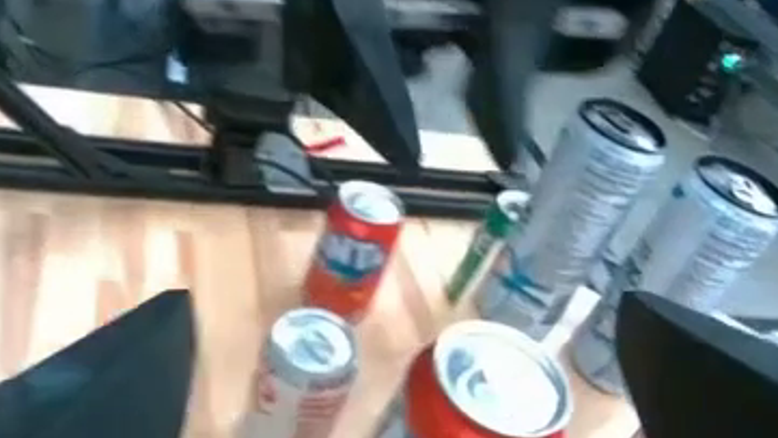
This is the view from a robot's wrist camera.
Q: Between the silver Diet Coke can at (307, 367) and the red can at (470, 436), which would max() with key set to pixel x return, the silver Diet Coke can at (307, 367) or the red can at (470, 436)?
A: The red can
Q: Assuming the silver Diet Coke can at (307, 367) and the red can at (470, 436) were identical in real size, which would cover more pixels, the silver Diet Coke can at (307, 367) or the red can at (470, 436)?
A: The red can
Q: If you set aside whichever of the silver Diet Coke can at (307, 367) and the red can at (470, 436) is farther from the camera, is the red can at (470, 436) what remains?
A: Yes
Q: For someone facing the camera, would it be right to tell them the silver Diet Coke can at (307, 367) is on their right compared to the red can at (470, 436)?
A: Yes
